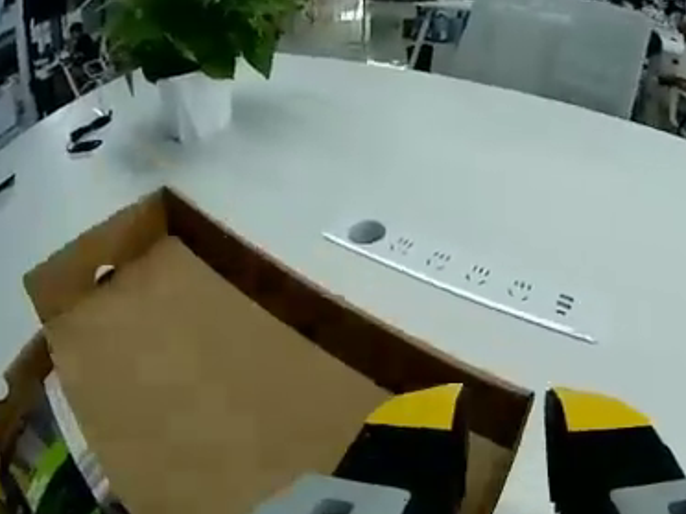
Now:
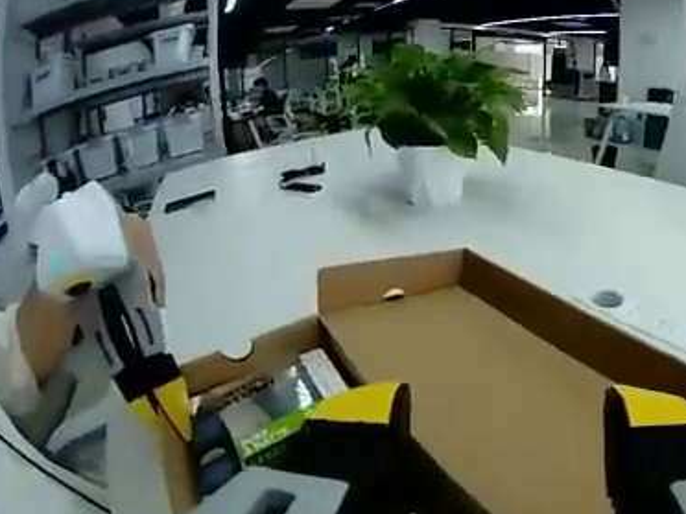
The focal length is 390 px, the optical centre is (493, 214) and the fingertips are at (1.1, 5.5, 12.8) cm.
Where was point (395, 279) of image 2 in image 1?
[96, 256]
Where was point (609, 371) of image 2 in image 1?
[337, 350]
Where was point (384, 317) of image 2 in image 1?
[108, 304]
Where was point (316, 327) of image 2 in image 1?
[42, 344]
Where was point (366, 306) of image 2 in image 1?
[89, 296]
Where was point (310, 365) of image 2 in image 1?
[50, 392]
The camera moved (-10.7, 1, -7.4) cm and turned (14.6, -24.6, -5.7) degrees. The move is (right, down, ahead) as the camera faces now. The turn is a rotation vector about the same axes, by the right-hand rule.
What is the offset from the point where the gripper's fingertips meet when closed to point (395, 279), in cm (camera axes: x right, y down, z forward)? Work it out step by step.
In image 1: (96, 256)
Lens distortion: too large to triangulate
Depth ≈ 34.2 cm
Right of the camera ≈ -8.9 cm
Down from the camera ≈ 5.9 cm
Offset = (right, down, depth) - fingertips = (-8.9, 5.9, 34.2) - (1.1, 5.5, 12.8) = (-10.0, 0.4, 21.4) cm
Is that point where the fingertips would close? no
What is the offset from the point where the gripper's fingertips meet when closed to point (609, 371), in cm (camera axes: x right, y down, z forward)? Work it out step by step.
In image 1: (337, 350)
Lens distortion: too large to triangulate
Depth ≈ 27.2 cm
Right of the camera ≈ 8.8 cm
Down from the camera ≈ 12.0 cm
Offset = (right, down, depth) - fingertips = (8.8, 12.0, 27.2) - (1.1, 5.5, 12.8) = (7.7, 6.5, 14.4) cm
Is that point where the fingertips would close? no
